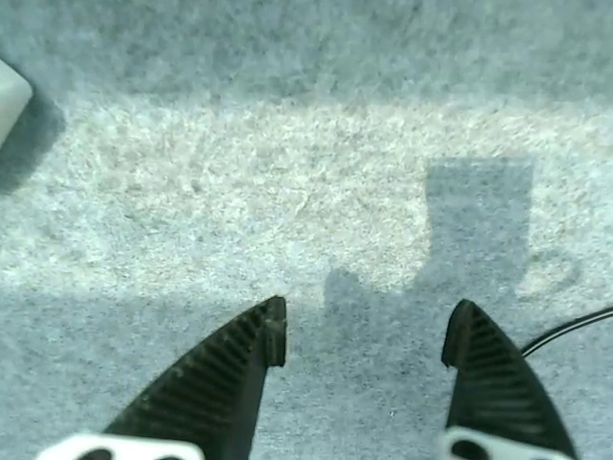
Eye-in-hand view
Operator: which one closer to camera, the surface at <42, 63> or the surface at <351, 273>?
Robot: The surface at <42, 63>.
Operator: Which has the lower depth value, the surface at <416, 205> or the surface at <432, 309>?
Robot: The surface at <416, 205>.
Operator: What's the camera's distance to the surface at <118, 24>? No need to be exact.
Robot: 132 millimetres.
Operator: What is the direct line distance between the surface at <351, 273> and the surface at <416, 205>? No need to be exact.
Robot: 39 millimetres.
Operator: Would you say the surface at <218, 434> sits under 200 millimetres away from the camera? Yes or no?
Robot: Yes.
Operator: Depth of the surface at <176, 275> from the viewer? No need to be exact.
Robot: 178 millimetres.
